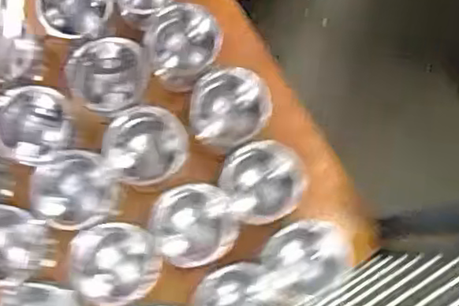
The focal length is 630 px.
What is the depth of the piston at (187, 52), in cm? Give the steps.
Edges: (183, 2), (183, 91)
Real size: about 11.2 cm
Apparent size = 91 - 2 = 89 px
Depth = focal length * real size / apparent size = 630 * 11.2 / 89 = 79.3 cm
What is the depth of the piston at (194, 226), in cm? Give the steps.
Edges: (148, 226), (239, 226)
Real size: about 10.7 cm
Apparent size = 239 - 148 = 91 px
Depth = focal length * real size / apparent size = 630 * 10.7 / 91 = 74.1 cm
